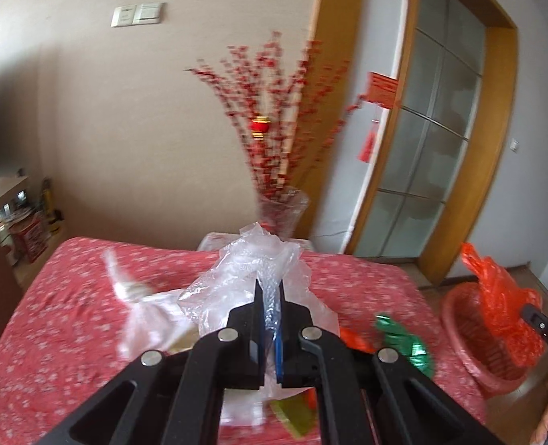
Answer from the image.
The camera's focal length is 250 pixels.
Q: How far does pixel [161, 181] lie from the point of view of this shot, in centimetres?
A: approx. 83.2 cm
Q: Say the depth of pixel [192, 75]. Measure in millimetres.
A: approx. 667 mm
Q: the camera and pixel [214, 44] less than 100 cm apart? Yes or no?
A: yes
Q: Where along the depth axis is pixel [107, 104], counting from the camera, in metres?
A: approx. 0.641 m
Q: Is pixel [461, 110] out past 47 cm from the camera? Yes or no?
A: yes
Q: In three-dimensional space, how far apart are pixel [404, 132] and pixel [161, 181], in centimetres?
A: approx. 127.7 cm
